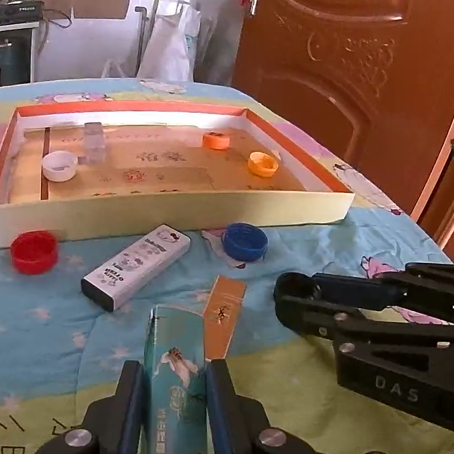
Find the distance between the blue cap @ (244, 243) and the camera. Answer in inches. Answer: 9.5 in
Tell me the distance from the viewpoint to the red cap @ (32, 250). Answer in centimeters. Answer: 20.4 cm
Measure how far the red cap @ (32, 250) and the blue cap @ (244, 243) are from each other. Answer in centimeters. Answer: 14.3 cm
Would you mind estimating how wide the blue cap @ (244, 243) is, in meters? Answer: 0.033 m
